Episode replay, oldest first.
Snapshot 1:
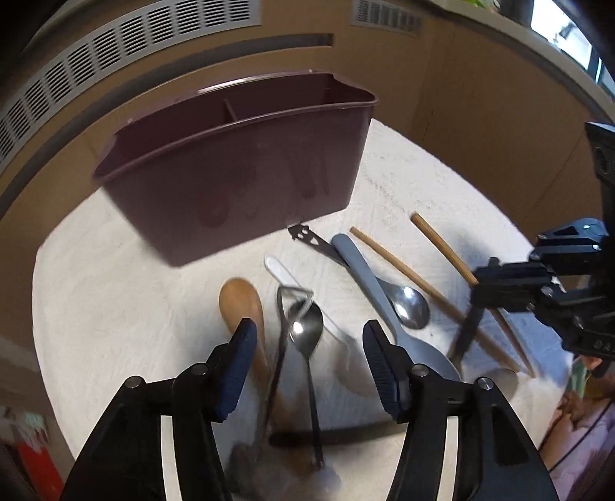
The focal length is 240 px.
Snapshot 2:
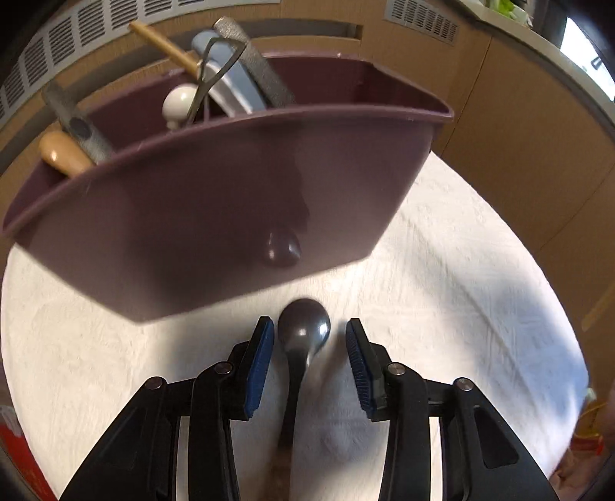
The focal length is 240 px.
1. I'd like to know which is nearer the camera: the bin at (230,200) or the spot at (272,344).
bin at (230,200)
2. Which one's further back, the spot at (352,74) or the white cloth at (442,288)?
white cloth at (442,288)
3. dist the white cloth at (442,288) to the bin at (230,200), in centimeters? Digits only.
14.8
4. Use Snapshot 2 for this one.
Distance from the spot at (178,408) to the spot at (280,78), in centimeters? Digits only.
15.5
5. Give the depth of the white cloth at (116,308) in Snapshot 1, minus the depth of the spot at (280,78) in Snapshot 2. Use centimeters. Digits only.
5.8
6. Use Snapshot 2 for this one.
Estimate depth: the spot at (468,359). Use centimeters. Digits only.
12.3
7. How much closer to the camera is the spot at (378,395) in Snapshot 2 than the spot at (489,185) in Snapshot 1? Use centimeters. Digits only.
51.4
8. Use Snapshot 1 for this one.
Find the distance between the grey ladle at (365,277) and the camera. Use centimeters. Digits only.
16.8
